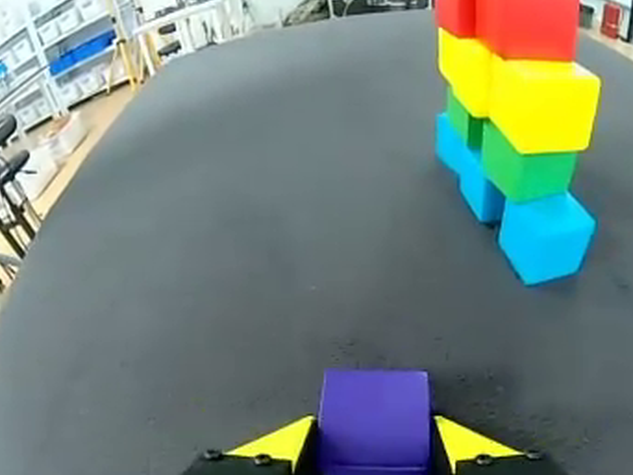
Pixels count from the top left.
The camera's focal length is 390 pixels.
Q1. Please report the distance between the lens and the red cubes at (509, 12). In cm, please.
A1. 10.2 cm or so.

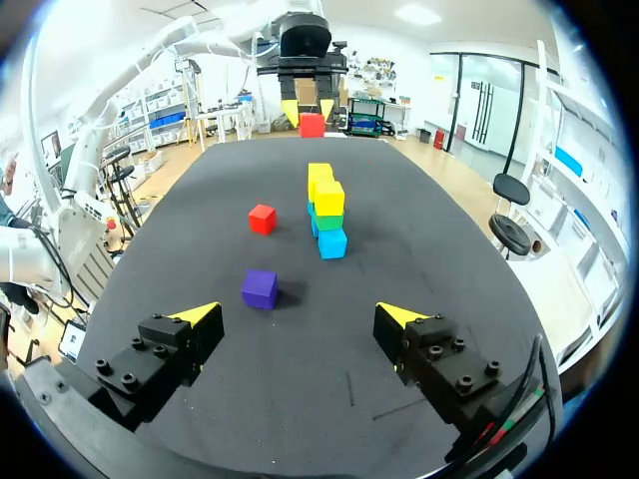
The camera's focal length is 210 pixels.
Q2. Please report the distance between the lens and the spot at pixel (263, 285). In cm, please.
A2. 20.1 cm or so.

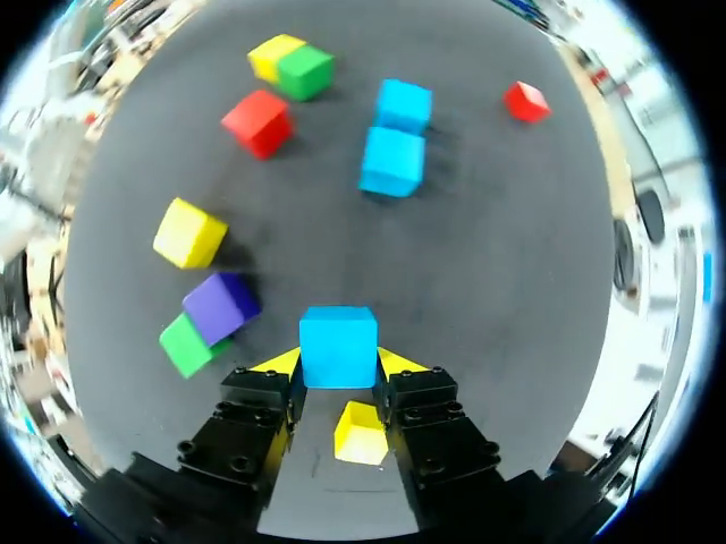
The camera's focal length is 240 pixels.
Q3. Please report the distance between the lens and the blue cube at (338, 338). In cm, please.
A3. 8.7 cm or so.

